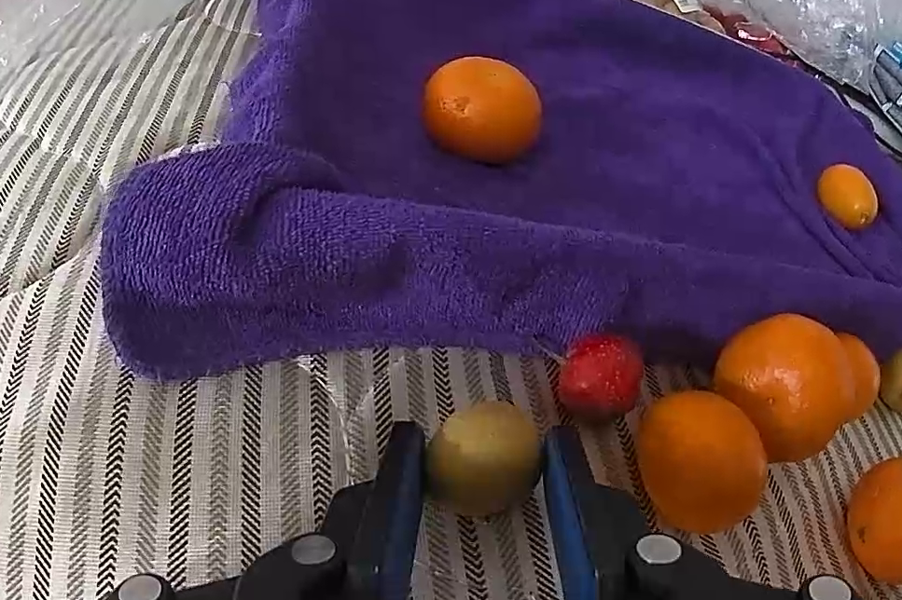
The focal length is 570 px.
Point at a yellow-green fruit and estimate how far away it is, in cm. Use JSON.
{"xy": [482, 467], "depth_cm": 11.1}
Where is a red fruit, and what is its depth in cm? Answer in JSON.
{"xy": [602, 371], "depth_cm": 13.3}
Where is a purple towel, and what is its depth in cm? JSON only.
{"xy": [659, 215], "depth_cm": 20.8}
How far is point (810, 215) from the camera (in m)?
0.242
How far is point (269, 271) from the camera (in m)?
0.112
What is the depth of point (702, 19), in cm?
35.3
